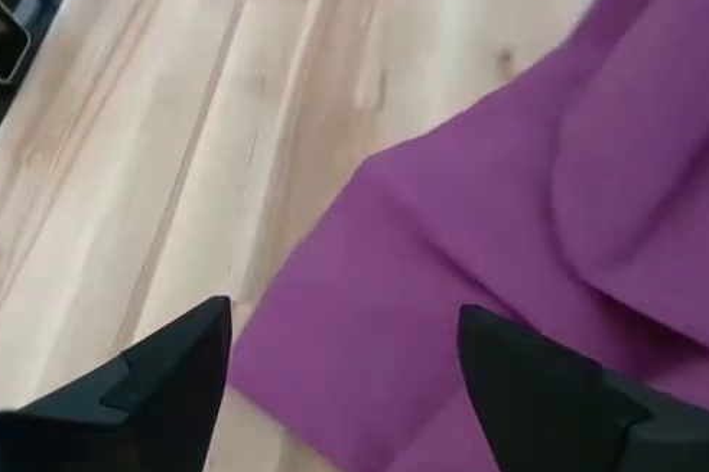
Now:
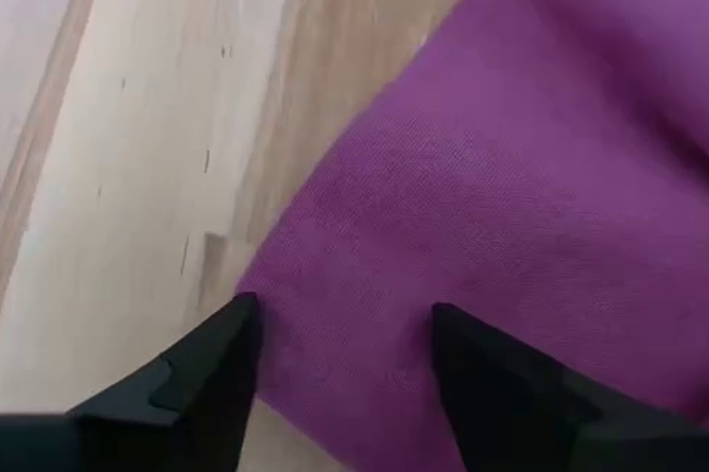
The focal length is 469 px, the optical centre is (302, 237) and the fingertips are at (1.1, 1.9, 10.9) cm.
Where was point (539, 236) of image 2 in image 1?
[372, 305]
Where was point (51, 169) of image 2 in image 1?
[157, 278]
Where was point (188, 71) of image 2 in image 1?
[222, 228]
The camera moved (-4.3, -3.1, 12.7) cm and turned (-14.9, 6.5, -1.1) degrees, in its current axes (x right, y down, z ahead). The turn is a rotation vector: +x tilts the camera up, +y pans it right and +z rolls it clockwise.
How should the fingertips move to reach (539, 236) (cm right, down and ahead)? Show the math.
In image 1: (372, 305)
Lens distortion: small
Corrected for the turn = (372, 305) rotated by (14.9, -6.5, 1.1) degrees = (318, 183)
Parallax in x = 318 - 539 = -221 px
Pixels from centre = 318 - 302 = 16 px
Depth = (focal length * move right - pixels from centre * move ahead) / parallax = (469 * (-4.3) - 16 * 12.7) / (-221) = (-2016.7 - 203.2) / (-221) = -2219.9 / (-221) = 10.0 cm
Right of the camera = (x - centre x) * depth / focal length = (539 - 302) * 10.0 / 469 = 5.1 cm
Down from the camera = (y - centre y) * depth / focal length = (236 - 237) * 10.0 / 469 = 0.0 cm
Offset = (right, down, depth) - fingertips = (5.1, 0.0, 10.0) - (1.1, 1.9, 10.9) = (4.0, -1.9, -0.9) cm
Between the fingers? no
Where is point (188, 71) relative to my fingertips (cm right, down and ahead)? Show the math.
In image 1: (222, 228)
Lens distortion: small, but the shift is too small to rely on once the turn is undone
Depth ≈ 10.6 cm
Right of the camera = (x - centre x) * depth / focal length = (188 - 302) * 10.6 / 469 = -2.6 cm
Down from the camera = (y - centre y) * depth / focal length = (71 - 237) * 10.6 / 469 = -3.8 cm
Offset = (right, down, depth) - fingertips = (-2.6, -3.8, 10.6) - (1.1, 1.9, 10.9) = (-3.7, -5.7, -0.3) cm
Between the fingers? no
